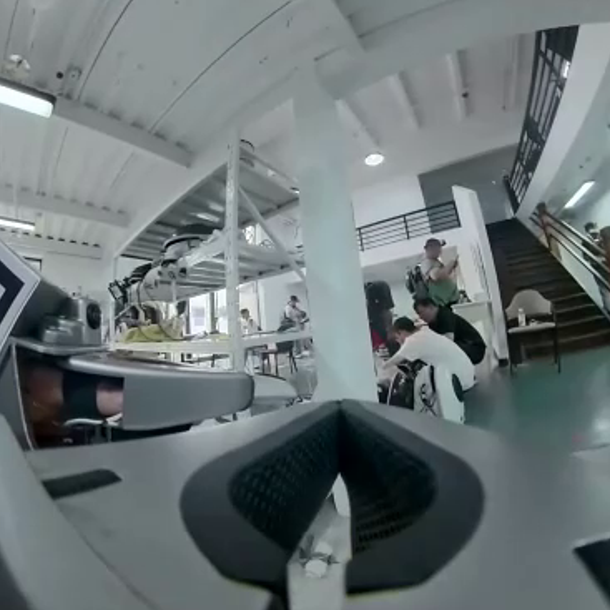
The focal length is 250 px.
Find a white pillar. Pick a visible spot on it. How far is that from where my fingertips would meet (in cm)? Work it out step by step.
Where the fingertips would meet: at (328, 390), depth ≈ 10.7 cm
White pillar: at (333, 261), depth ≈ 116.2 cm
Forward = object depth − fingertip depth = 116.2 − 10.7 = 105.5 cm
Right of the fingertips ≈ -4.5 cm
Down from the fingertips ≈ -10.0 cm
Total distance = √(forward² + right² + down²) = √(105.5² + (-4.5)² + (-10.0)²) = 106.1 cm
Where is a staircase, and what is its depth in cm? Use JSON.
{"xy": [569, 286], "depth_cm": 261.6}
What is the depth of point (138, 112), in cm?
142.3
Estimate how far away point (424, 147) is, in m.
6.073
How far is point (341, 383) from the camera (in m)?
1.069
